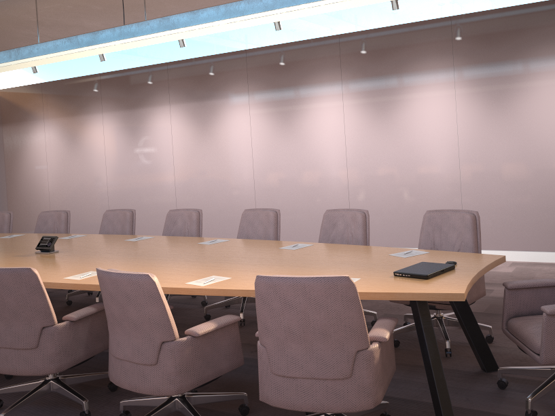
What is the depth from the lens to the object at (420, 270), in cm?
352.2
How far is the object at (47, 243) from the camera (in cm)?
523.4
